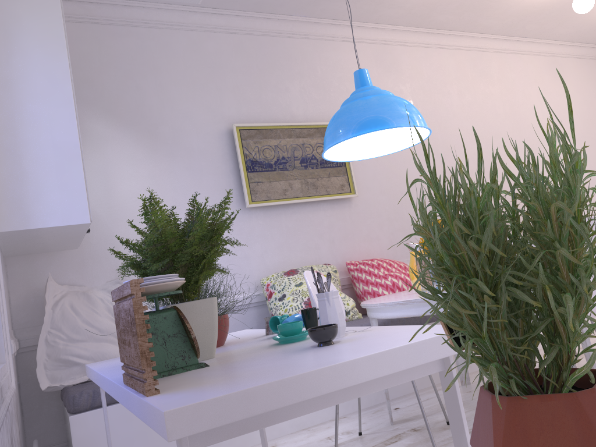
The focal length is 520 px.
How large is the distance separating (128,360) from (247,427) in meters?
0.34

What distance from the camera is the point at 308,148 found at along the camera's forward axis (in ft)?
13.2

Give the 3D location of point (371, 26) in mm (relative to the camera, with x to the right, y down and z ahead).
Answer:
(652, -1746, 4573)

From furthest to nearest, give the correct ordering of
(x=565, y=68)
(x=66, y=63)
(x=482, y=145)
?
(x=565, y=68) > (x=482, y=145) > (x=66, y=63)

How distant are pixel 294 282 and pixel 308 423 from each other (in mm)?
940

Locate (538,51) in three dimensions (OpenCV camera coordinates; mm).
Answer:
(2645, -1890, 5673)

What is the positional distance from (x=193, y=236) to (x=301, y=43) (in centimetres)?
321

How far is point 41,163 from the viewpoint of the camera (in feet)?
7.63

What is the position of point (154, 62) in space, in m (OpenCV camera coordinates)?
(-1.02, -1.14, 3.67)

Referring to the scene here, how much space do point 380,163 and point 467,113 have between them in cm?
123

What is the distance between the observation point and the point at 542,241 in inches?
14.9

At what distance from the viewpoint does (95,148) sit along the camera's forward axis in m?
3.37

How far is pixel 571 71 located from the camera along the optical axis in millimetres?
5910

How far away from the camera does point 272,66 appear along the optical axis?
13.5 feet

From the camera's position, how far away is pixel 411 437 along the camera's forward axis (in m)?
2.39

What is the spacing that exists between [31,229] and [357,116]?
61.1 inches

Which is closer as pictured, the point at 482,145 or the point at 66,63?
the point at 66,63

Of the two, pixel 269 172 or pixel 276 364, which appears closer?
pixel 276 364

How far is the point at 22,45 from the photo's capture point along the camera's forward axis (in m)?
2.39

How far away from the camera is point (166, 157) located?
3572 millimetres

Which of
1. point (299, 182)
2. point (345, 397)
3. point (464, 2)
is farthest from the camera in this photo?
point (464, 2)

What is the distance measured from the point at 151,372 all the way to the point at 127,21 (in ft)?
10.6

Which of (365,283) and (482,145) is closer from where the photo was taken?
(365,283)
